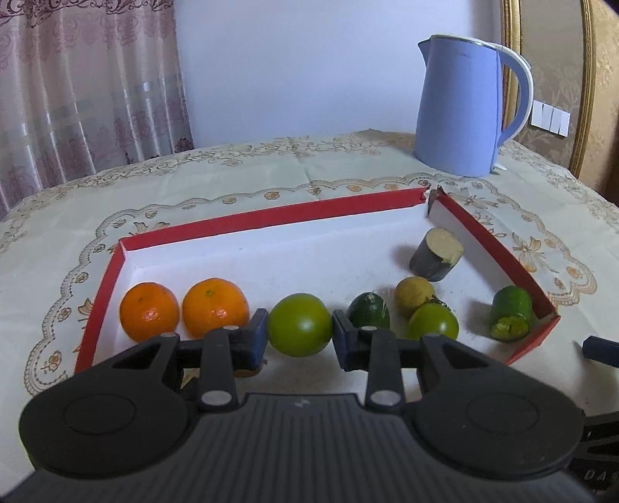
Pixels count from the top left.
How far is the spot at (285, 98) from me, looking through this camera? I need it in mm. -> Approx. 994 mm.
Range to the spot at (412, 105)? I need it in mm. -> Approx. 910 mm.
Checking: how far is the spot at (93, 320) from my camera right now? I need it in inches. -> Approx. 6.1 in.
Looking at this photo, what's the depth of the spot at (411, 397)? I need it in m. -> Approx. 0.137 m.
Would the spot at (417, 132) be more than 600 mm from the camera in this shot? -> No.
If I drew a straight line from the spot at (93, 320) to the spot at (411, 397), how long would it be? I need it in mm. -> Approx. 207 mm.
